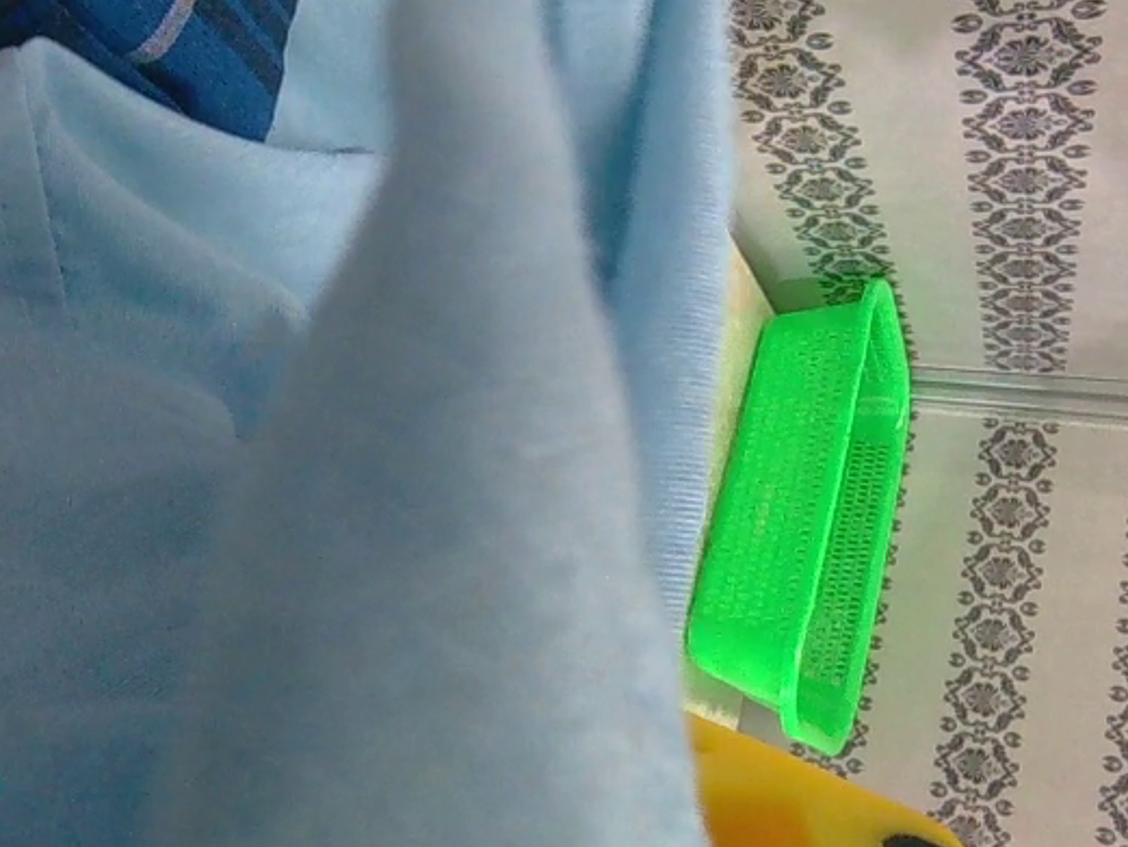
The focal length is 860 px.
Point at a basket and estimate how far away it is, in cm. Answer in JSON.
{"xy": [787, 588], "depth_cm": 60.6}
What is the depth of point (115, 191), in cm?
15.4
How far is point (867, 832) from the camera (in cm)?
6.4
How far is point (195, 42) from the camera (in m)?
0.163
